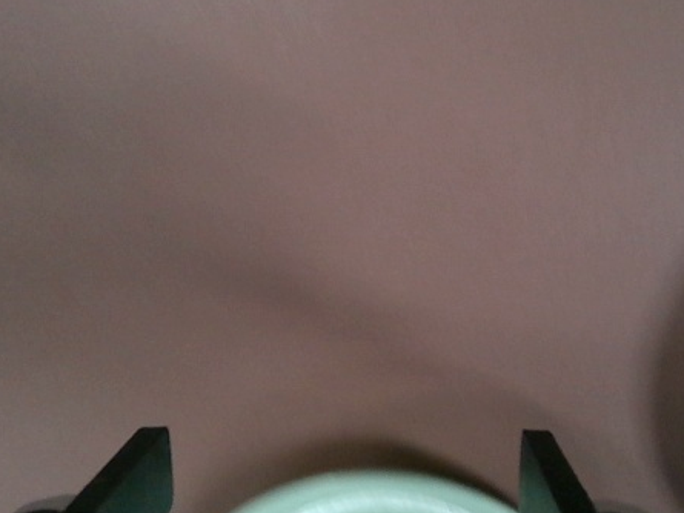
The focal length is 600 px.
foreground pick, the spot at (540, 268) vs the spot at (85, 404) = spot at (540, 268)
true distance the spot at (200, 142) to the spot at (441, 297) (mm) = 119
distance camera to the spot at (342, 315) (mm) = 253
distance camera to the spot at (377, 251) (mm) = 246
the spot at (392, 29) distance to camera (mm) = 230
viewer distance to the spot at (441, 297) (mm) = 244
